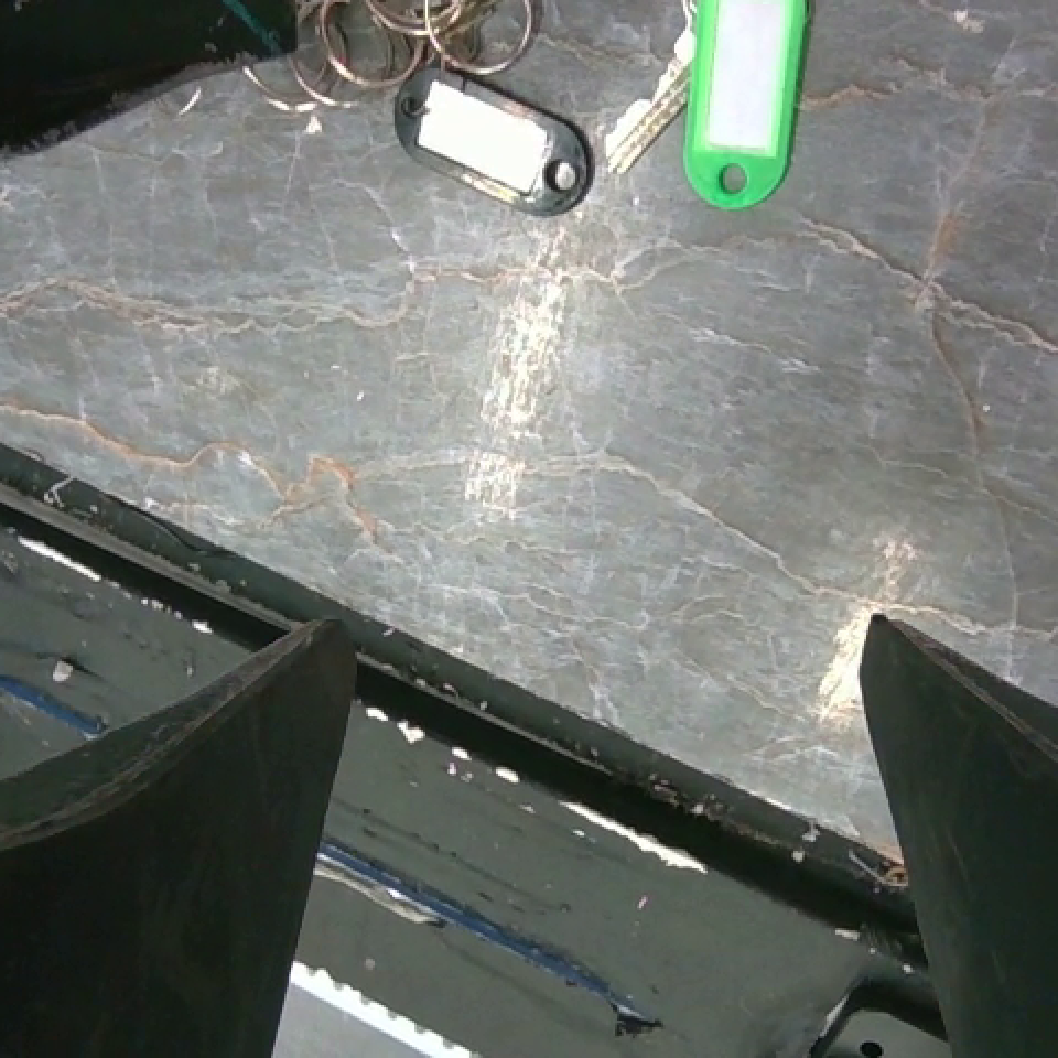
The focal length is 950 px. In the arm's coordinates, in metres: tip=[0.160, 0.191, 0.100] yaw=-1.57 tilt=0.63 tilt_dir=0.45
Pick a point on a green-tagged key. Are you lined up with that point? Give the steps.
Green-tagged key: pixel (748, 49)
Going straight down, the gripper lands at: (720, 489)
Gap right in the picture: about 0.005 m
Gap up in the picture: about 0.096 m
Picture right, in the arm's axes = (cos(yaw), sin(yaw)) = (cos(-1.57), sin(-1.57)) = (0.001, -1.000)
Picture up, in the arm's axes = (-sin(yaw), cos(yaw)) = (1.000, 0.001)
Move = gap right * picture right + gap up * picture up = 0.005 * (0.001, -1.000) + 0.096 * (1.000, 0.001) = (0.096, -0.005) m
Goal = tip + move = (0.160, 0.191) + (0.096, -0.005) = (0.256, 0.186) m
Distance to move = sqrt(0.096^2 + (-0.005)^2) = 0.096 m
Lined up (within 0.02 m)? 0.096 >= 0.02, so no
